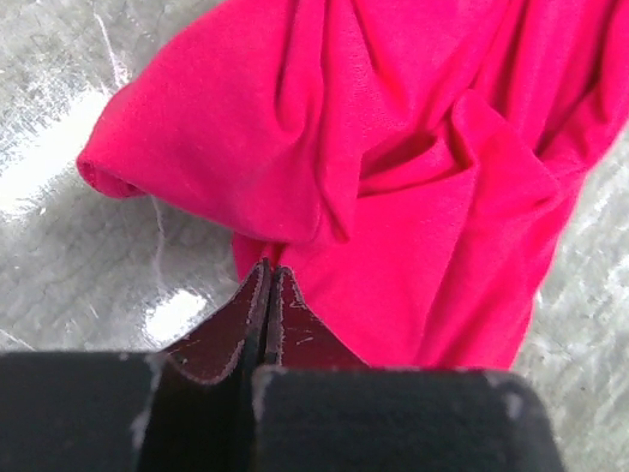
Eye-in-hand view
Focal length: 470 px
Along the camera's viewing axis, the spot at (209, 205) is 5.5 in out.
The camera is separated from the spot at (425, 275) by 7.4 in.
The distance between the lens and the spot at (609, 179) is 9.6 in.
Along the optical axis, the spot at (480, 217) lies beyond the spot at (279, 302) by 3.2 in.
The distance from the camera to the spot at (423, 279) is 7.4 in.
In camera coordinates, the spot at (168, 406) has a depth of 1.6 in.
